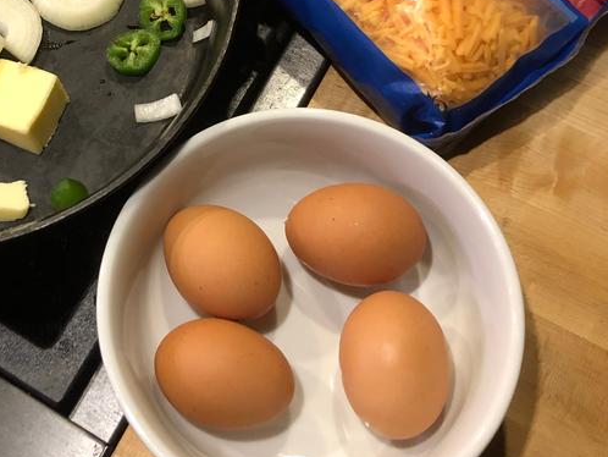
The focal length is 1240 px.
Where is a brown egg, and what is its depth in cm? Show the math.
Location: (394, 364)
Edge pixels: (381, 291), (407, 438)
Apparent size = √((407 − 381)² + (438 − 291)²) = 149 px
Real size ≈ 5.9 cm
Depth = focal length × real size ÷ apparent size = 1240 × 5.9 ÷ 149 = 49.1 cm
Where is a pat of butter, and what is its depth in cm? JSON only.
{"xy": [18, 105], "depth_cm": 57.3}
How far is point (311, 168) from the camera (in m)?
0.561
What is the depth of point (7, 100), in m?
0.576
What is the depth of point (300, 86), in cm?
61.5
